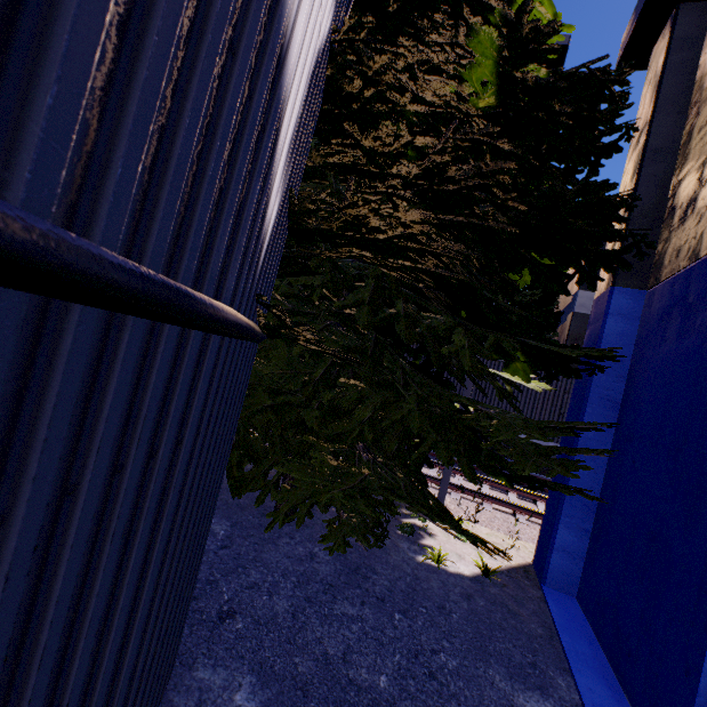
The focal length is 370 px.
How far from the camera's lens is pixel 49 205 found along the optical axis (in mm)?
646

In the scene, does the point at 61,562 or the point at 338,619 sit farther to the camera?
the point at 338,619

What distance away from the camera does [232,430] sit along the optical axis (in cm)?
278

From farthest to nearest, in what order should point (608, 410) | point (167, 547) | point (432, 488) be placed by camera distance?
point (432, 488), point (608, 410), point (167, 547)

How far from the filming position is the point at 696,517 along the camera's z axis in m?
3.44

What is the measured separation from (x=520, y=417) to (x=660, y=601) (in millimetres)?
2276

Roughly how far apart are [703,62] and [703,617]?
7921 millimetres

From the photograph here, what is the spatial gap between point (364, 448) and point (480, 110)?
12.5ft

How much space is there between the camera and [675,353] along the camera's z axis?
4.53m

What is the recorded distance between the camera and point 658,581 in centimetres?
377

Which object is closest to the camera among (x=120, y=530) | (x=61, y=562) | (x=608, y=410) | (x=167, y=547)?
(x=61, y=562)

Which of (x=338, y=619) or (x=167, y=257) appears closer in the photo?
(x=167, y=257)

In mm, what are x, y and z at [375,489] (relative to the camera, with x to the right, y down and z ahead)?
(162, 1015, 2721)

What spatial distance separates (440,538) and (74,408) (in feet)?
23.7

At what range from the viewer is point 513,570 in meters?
6.26

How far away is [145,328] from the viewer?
102 cm

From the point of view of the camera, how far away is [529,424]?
3.58 meters

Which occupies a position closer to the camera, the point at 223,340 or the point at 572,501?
the point at 223,340

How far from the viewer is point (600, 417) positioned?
5893 mm

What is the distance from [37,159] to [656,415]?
605cm

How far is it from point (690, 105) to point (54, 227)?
888 cm

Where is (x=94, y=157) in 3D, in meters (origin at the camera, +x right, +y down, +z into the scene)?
(-0.50, -0.38, 0.71)

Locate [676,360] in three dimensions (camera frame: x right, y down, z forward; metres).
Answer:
(3.97, 0.09, 4.46)
